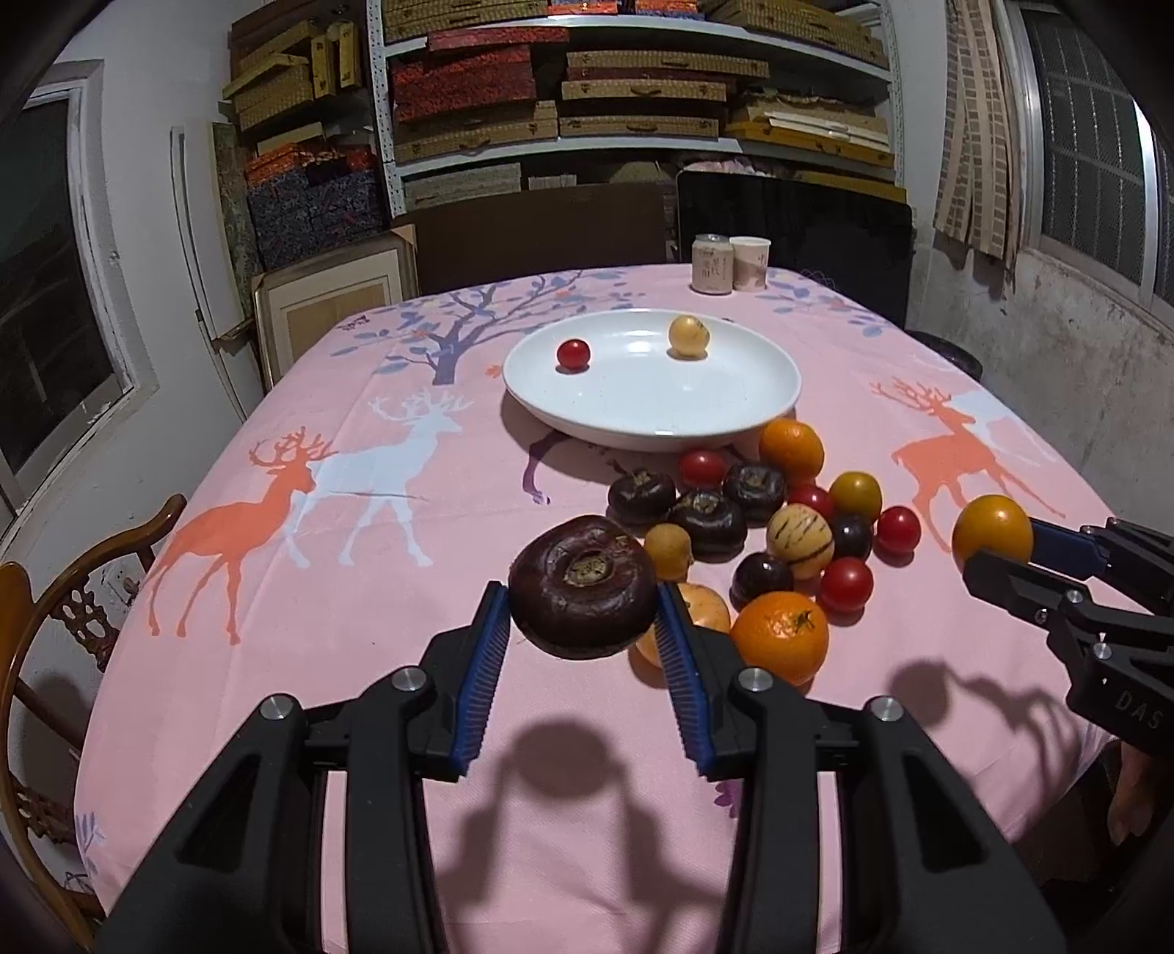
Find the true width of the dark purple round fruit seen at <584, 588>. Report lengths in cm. 4.0 cm
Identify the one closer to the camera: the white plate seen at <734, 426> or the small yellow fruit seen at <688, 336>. The white plate
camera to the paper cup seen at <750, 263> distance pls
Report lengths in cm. 61.6 cm
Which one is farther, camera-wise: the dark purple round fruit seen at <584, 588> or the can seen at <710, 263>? The can
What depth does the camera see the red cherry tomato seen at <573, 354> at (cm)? 41.1 cm
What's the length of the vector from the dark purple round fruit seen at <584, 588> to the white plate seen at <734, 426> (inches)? 8.1 in
